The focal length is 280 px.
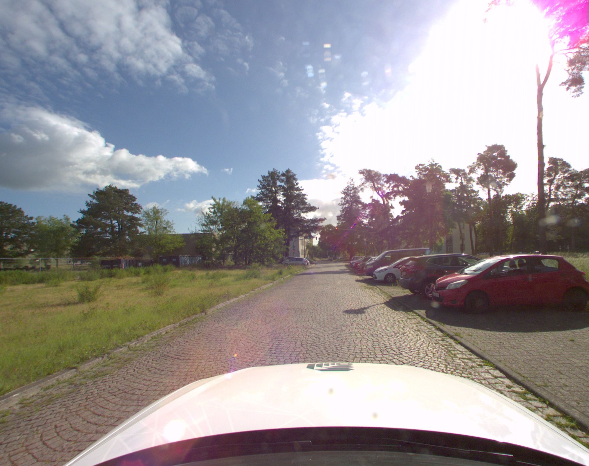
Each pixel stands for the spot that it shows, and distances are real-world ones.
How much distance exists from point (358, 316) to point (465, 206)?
7783 centimetres

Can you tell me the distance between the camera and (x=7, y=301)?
41.1 ft

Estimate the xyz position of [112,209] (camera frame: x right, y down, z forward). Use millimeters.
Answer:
(-43243, -5361, 74267)

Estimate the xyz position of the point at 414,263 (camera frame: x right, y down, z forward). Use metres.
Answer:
(4.36, 1.09, 9.69)

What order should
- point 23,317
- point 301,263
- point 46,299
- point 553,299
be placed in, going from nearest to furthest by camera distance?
1. point 553,299
2. point 23,317
3. point 46,299
4. point 301,263

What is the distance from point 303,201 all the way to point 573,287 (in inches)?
2264

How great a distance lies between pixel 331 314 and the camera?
286 inches

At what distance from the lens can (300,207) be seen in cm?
6711

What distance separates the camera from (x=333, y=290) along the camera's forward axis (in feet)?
40.0

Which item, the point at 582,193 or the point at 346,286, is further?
the point at 582,193

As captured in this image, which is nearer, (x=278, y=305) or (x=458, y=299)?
(x=458, y=299)

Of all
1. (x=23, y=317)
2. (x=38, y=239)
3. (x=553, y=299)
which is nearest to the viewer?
(x=553, y=299)

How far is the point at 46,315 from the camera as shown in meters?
8.74

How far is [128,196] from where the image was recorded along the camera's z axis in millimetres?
73684

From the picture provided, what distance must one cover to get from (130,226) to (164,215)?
7.48m

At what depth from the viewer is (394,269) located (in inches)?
617

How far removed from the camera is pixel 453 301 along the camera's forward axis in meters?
6.90

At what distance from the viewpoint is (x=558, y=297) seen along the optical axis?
21.0 feet

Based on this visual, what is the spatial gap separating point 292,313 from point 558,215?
75.4 m

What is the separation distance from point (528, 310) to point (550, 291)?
726 millimetres

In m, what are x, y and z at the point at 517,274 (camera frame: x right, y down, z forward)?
(5.83, 1.06, 6.66)

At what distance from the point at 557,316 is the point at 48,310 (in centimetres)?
1434
